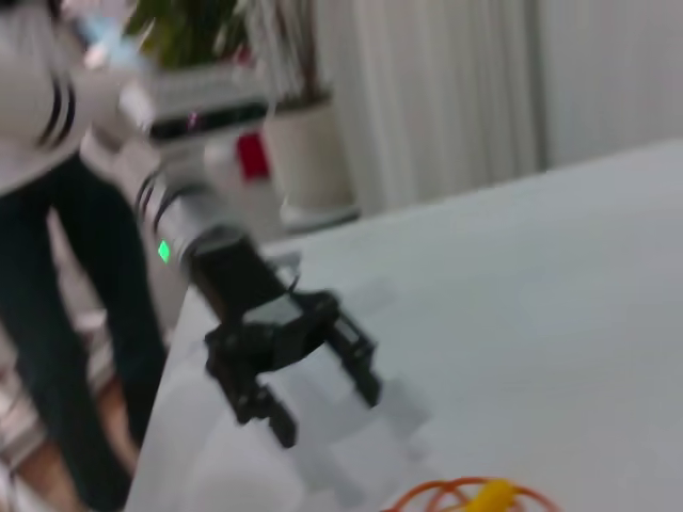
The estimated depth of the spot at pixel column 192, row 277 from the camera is 40.4 centimeters.
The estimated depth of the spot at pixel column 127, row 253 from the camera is 131.8 centimeters.
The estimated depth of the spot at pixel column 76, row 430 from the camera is 120.2 centimeters.
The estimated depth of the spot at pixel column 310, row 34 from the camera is 242.4 centimeters.
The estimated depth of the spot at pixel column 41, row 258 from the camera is 116.1 centimeters.
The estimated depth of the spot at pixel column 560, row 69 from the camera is 130.0 centimeters.
